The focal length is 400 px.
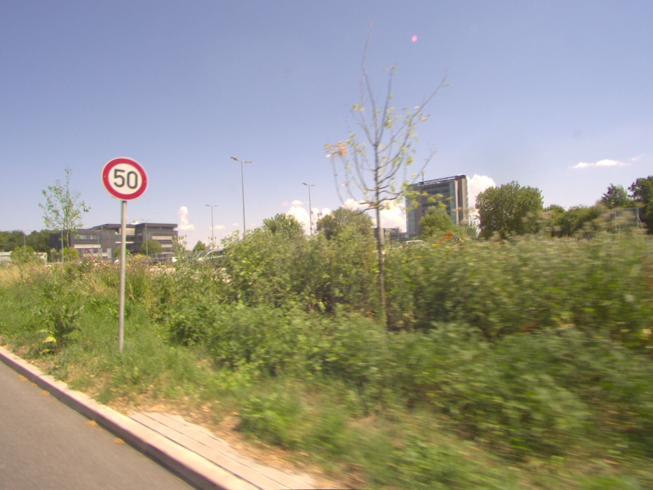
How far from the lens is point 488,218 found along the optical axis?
45594mm

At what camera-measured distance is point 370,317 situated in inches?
257

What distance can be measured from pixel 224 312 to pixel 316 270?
1.82 meters

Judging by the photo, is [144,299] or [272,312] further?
[144,299]

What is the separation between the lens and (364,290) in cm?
747

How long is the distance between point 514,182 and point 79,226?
4133 centimetres

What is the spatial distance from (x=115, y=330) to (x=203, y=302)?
5.45ft

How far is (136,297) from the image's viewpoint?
9360 mm

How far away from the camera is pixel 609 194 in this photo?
72.3 meters

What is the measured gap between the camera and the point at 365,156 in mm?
6730

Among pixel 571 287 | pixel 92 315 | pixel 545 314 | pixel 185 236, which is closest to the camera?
pixel 571 287

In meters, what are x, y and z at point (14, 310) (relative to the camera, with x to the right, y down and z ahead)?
(-7.33, 1.48, 9.34)

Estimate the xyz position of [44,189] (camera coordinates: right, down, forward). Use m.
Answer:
(-10.83, -2.04, 15.34)

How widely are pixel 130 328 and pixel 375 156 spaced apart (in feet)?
15.9

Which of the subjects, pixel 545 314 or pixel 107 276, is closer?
pixel 545 314

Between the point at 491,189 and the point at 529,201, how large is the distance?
4.25 meters

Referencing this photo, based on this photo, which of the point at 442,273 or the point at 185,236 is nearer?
the point at 442,273

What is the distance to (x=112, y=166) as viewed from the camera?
5537mm

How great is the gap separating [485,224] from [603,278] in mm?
45144

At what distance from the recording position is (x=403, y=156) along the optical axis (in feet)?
20.8

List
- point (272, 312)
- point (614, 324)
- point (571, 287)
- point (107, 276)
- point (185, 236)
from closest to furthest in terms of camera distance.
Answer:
point (614, 324) → point (571, 287) → point (272, 312) → point (185, 236) → point (107, 276)

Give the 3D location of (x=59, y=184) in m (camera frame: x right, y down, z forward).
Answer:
(-10.54, -2.29, 15.75)

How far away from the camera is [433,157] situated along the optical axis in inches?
254
